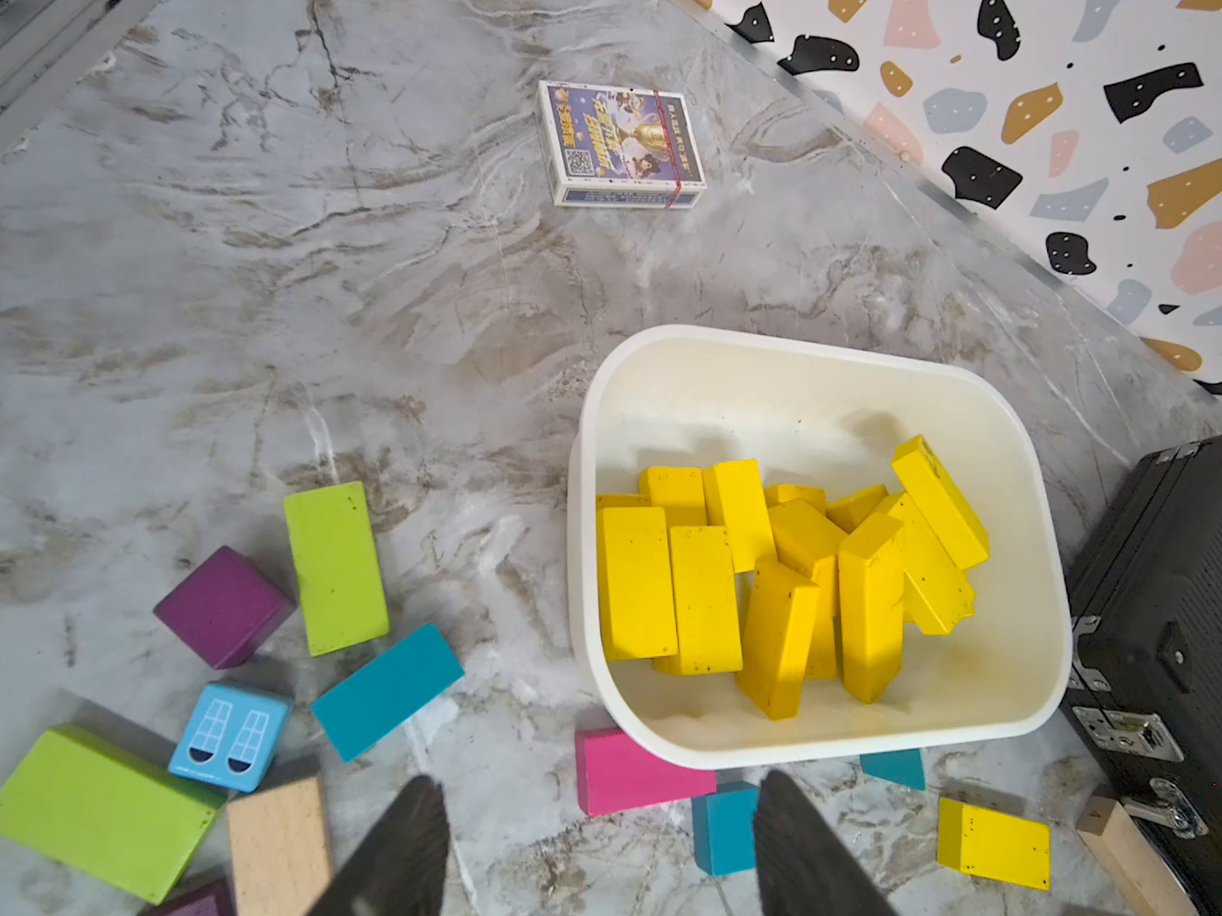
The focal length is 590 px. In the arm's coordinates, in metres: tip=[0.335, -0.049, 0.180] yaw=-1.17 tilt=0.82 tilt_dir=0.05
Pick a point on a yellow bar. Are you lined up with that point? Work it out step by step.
Yellow bar: pixel (703, 576)
Going straight down, the gripper lands at: (467, 714)
Gap right in the image: about 0.092 m
Gap up in the image: about 0.052 m
Image right, in the arm's axes = (cos(yaw), sin(yaw)) = (cos(-1.17), sin(-1.17)) = (0.390, -0.921)
Image up, in the arm's axes = (-sin(yaw), cos(yaw)) = (0.921, 0.390)
Move = gap right * image right + gap up * image up = 0.092 * (0.390, -0.921) + 0.052 * (0.921, 0.390) = (0.084, -0.064) m
Goal = tip + move = (0.335, -0.049) + (0.084, -0.064) = (0.419, -0.113) m
Distance to move = sqrt(0.084^2 + (-0.064)^2) = 0.106 m
Lined up (within 0.02 m)? 0.106 >= 0.02, so no
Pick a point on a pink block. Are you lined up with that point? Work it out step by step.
Pink block: pixel (627, 778)
Going straight down, the gripper lands at: (467, 714)
Gap right in the image: about 0.066 m
Gap up in the image: about -0.024 m
Image right, in the arm's axes = (cos(yaw), sin(yaw)) = (cos(-1.17), sin(-1.17)) = (0.390, -0.921)
Image up, in the arm's axes = (-sin(yaw), cos(yaw)) = (0.921, 0.390)
Move = gap right * image right + gap up * image up = 0.066 * (0.390, -0.921) + (-0.024) * (0.921, 0.390) = (0.004, -0.070) m
Goal = tip + move = (0.335, -0.049) + (0.004, -0.070) = (0.339, -0.119) m
Distance to move = sqrt(0.004^2 + (-0.070)^2) = 0.070 m
Lined up (within 0.02 m)? 0.070 >= 0.02, so no
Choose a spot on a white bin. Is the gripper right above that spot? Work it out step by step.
White bin: pixel (697, 395)
Going straight down, the gripper lands at: (467, 714)
Gap right in the image: about 0.101 m
Gap up in the image: about 0.139 m
Image right, in the arm's axes = (cos(yaw), sin(yaw)) = (cos(-1.17), sin(-1.17)) = (0.390, -0.921)
Image up, in the arm's axes = (-sin(yaw), cos(yaw)) = (0.921, 0.390)
Move = gap right * image right + gap up * image up = 0.101 * (0.390, -0.921) + 0.139 * (0.921, 0.390) = (0.167, -0.039) m
Goal = tip + move = (0.335, -0.049) + (0.167, -0.039) = (0.502, -0.088) m
Distance to move = sqrt(0.167^2 + (-0.039)^2) = 0.171 m
Lined up (within 0.02 m)? 0.171 >= 0.02, so no
